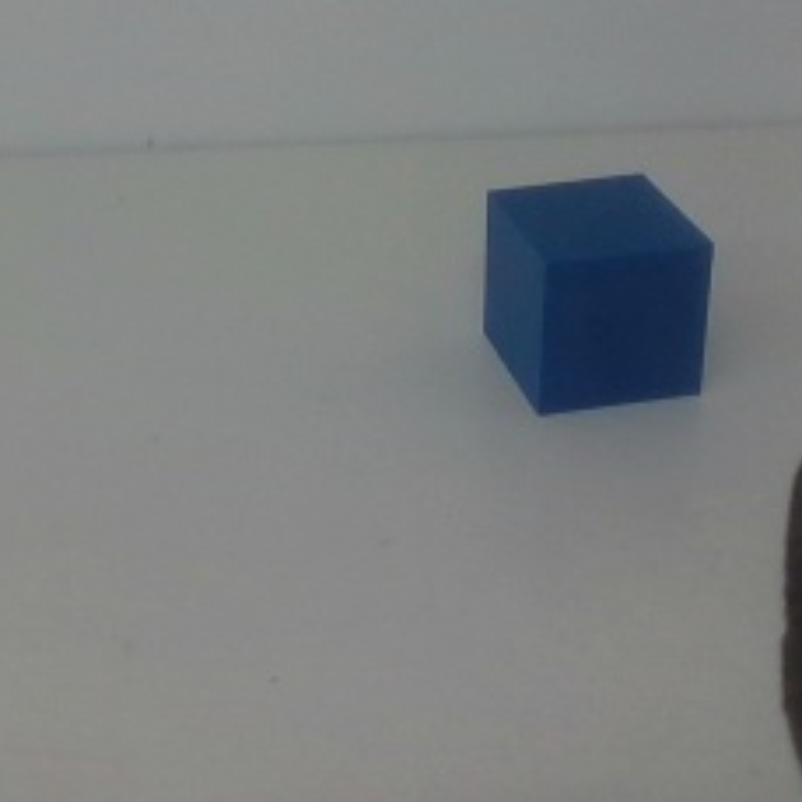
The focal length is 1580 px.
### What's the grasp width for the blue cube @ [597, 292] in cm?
6.8

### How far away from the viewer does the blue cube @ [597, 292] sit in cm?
44.8

